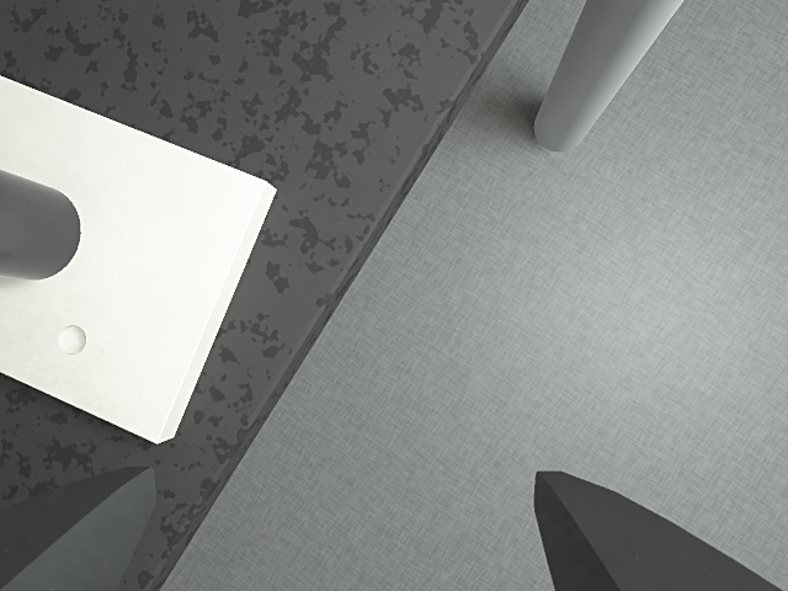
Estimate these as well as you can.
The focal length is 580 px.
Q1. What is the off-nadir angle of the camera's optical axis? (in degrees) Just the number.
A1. 6

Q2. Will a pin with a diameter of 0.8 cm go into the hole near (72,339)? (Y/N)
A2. Y

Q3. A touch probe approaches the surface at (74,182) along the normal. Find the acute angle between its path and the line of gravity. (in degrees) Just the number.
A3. 0

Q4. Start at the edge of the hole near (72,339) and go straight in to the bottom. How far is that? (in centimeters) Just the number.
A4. 0.4

